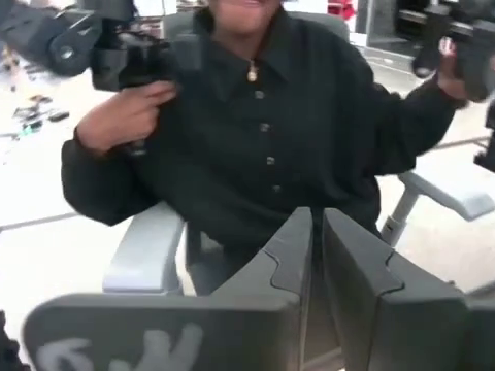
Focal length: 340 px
(1) What's the distance from the claw tips to the dark shirt at (261, 144)? Answer in a sentence.
Solution: From the end effector fingertips to the dark shirt at (261, 144) it is 38.8 centimetres.
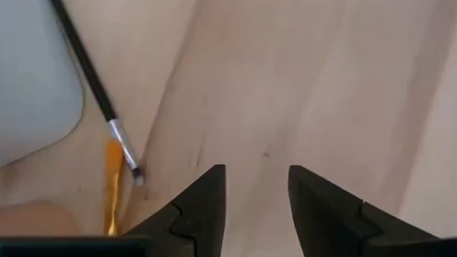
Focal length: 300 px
(2) What's the distance from the claw tips to the white tub at (9, 89)? Answer in a sentence.
Solution: From the end effector fingertips to the white tub at (9, 89) it is 10.4 centimetres.
